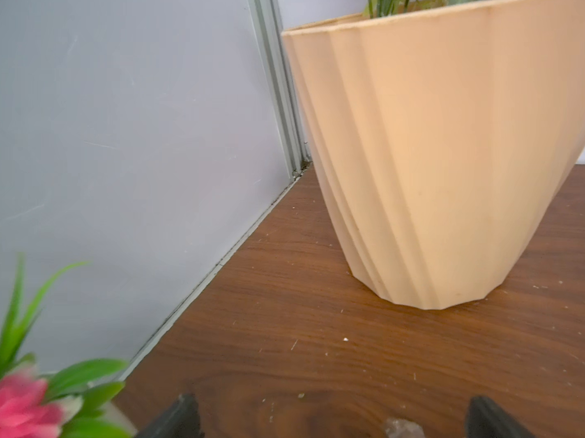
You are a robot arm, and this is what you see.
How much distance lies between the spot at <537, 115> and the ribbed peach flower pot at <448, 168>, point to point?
About 1.7 inches, straight-line.
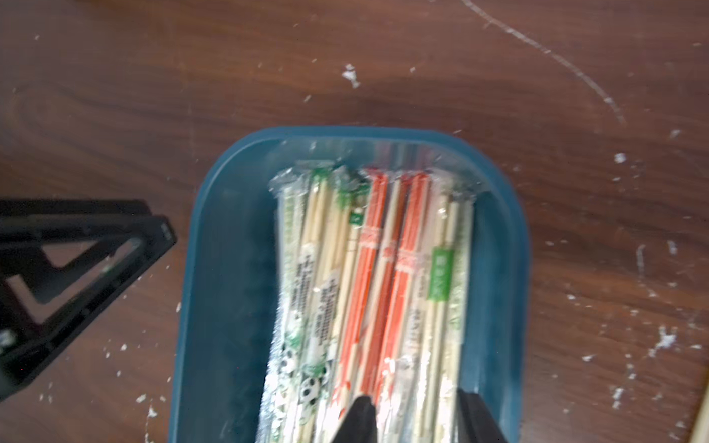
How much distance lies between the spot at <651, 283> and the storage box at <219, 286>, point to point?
About 9.4 inches, straight-line.
